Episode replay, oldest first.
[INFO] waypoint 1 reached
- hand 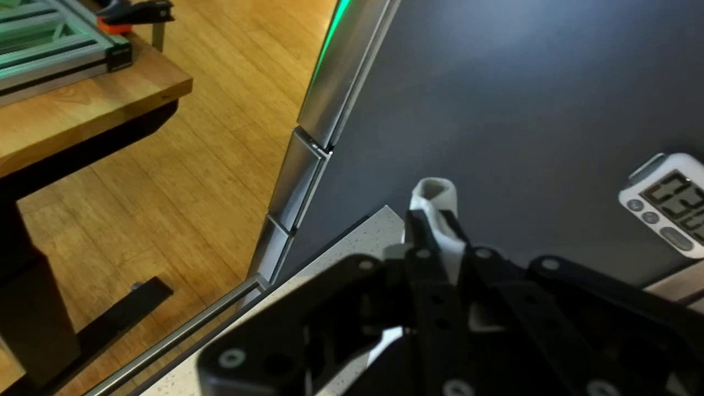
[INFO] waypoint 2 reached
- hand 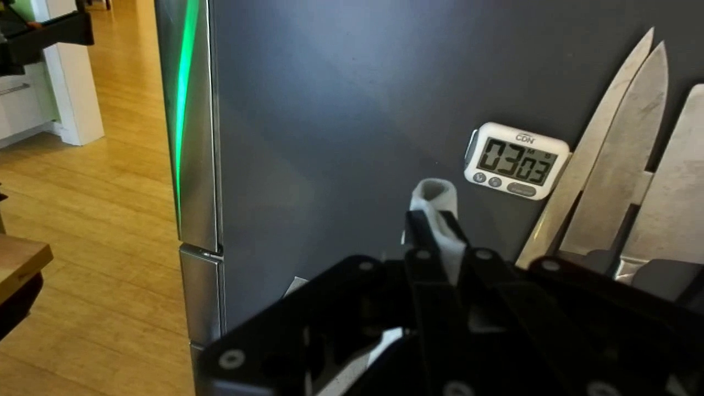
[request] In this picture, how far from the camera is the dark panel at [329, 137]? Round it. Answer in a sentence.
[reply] Looking through the camera, the dark panel at [329, 137] is about 0.44 m away.
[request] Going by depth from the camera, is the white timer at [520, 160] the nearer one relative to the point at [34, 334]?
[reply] yes
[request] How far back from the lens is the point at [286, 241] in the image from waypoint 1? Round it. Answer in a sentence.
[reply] The z-distance from the camera to the point at [286, 241] in the image from waypoint 1 is 0.83 m.
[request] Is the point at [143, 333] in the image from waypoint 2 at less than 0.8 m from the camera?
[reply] no
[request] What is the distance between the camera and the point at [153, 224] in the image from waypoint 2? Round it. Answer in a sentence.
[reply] The distance from the camera to the point at [153, 224] in the image from waypoint 2 is 1.89 m.
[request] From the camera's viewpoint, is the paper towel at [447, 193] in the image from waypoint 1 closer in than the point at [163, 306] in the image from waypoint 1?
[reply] yes
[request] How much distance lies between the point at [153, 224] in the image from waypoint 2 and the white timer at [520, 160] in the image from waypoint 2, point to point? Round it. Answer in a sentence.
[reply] The point at [153, 224] in the image from waypoint 2 and the white timer at [520, 160] in the image from waypoint 2 sit about 1.88 m from each other.
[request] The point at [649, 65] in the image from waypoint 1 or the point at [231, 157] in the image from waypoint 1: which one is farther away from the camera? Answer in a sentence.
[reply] Seen from the camera, of the point at [649, 65] in the image from waypoint 1 and the point at [231, 157] in the image from waypoint 1 the further one is the point at [231, 157] in the image from waypoint 1.
